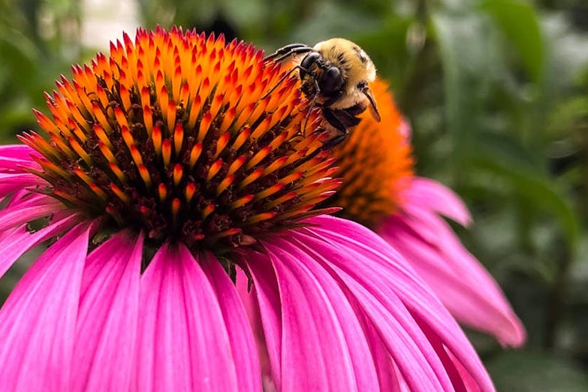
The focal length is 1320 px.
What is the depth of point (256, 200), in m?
0.16
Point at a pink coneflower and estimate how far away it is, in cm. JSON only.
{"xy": [146, 363], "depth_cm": 13.5}
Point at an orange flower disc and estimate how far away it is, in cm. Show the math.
Position in the image: (185, 143)
Edge pixels: (37, 118), (332, 167)
Size in pixels = sqrt((332 - 37)^2 + (167 - 118)^2) = 299 px
True size ≈ 3.7 cm
Distance = focal length * true size / size in pixels = 1320 * 3.7 / 299 = 16.3 cm
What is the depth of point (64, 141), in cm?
16.2
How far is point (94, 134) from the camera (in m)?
0.16
